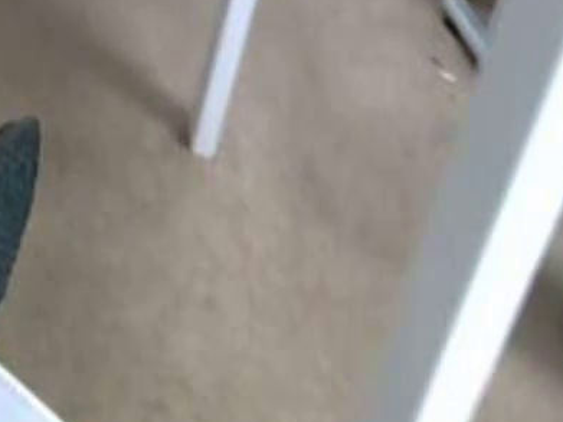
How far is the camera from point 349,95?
110.5 centimetres

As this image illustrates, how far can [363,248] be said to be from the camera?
852mm

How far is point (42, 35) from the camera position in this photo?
0.909 m

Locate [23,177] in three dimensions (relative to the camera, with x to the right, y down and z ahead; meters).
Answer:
(-0.041, -0.004, 0.109)

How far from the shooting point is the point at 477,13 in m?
1.609

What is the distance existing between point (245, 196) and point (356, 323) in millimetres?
177

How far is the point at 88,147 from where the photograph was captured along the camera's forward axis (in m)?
0.787

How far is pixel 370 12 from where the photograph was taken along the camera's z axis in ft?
4.522

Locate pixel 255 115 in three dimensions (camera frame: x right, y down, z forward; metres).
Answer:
(-0.036, -0.100, 0.963)

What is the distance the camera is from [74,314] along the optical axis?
628 mm

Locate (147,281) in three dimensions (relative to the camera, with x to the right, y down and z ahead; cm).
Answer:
(-13.0, 5.0, 68.7)

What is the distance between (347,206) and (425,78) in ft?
1.430

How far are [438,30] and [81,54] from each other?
2.643 feet

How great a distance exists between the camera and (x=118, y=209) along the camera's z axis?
29.13 inches

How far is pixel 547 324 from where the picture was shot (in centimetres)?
92.1
